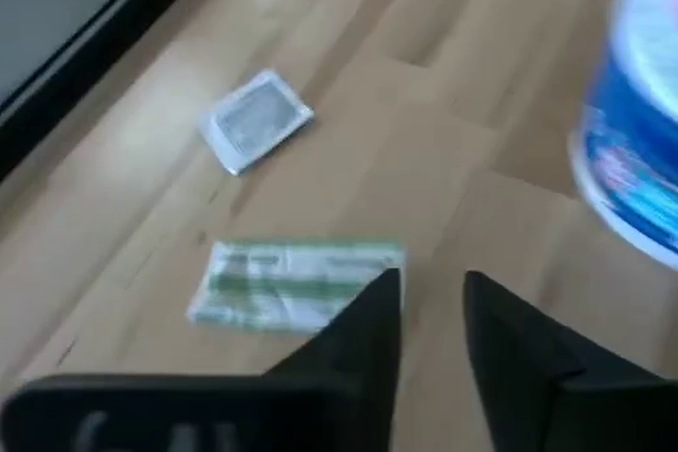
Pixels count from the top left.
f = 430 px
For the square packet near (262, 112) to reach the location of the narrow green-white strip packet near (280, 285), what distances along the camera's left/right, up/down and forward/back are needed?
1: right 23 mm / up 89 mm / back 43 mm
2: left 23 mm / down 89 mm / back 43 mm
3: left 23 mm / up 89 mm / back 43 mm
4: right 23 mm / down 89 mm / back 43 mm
4
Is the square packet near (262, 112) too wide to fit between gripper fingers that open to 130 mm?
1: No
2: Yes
1
